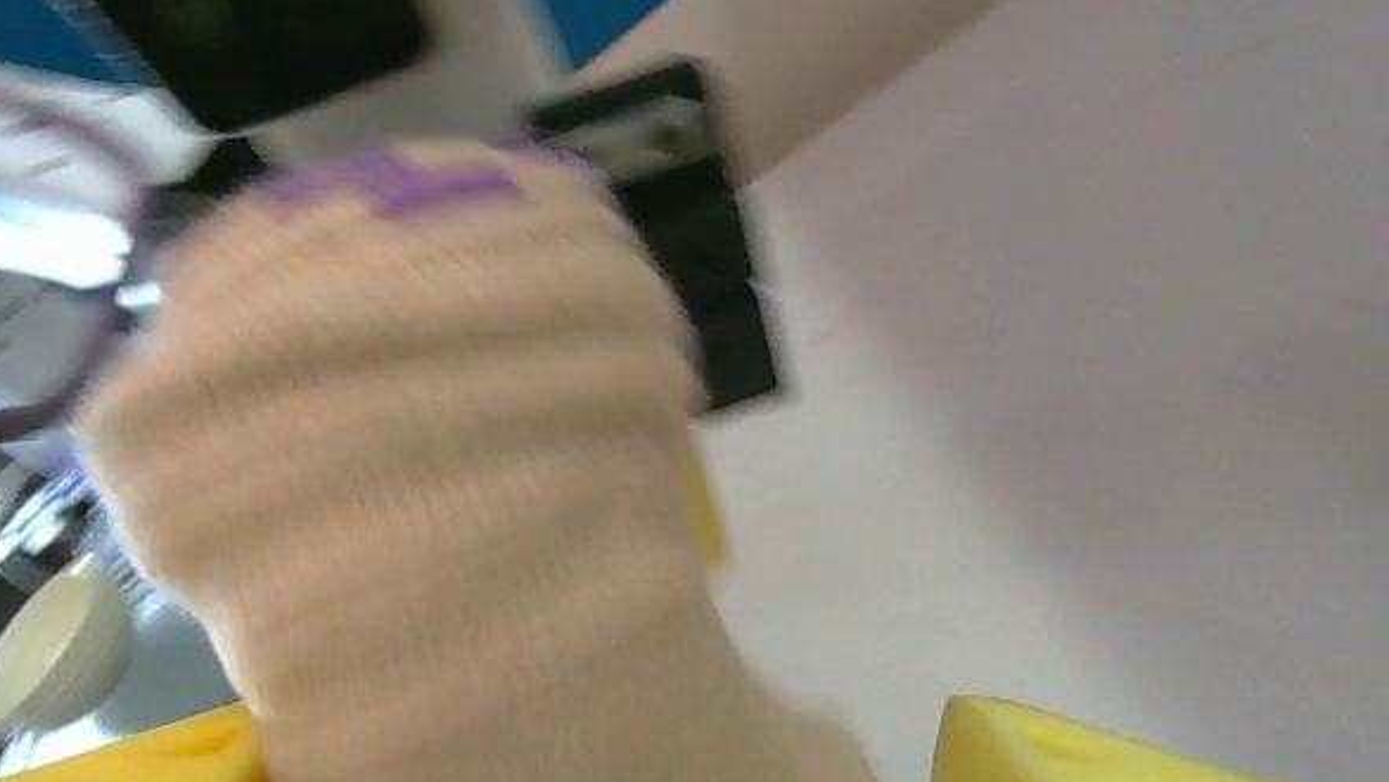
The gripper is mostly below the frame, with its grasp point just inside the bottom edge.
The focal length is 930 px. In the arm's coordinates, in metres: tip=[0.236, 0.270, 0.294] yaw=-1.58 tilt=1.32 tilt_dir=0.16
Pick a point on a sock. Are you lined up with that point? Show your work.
Sock: pixel (491, 603)
Going straight down, the gripper lands at: (639, 745)
Offset right in the picture ≈ 0.005 m, after correcting for the viewing angle (in raw pixels, the point is left of the landing spot)
Offset up in the picture ≈ -0.002 m
Picture right, in the arm's axes = (cos(yaw), sin(yaw)) = (cos(-1.58), sin(-1.58)) = (-0.009, -1.000)
Picture up, in the arm's axes = (-sin(yaw), cos(yaw)) = (1.000, -0.009)
Move = offset right · picture right + offset up · picture up = 0.005 · (-0.009, -1.000) + (-0.002) · (1.000, -0.009) = (-0.002, -0.005) m
New position = tip + move = (0.236, 0.270) + (-0.002, -0.005) = (0.234, 0.265) m
Distance to move = √((-0.002)² + (-0.005)²) = 0.005 m
Lined up (within 0.02 m)? 0.005 < 0.02, so yes
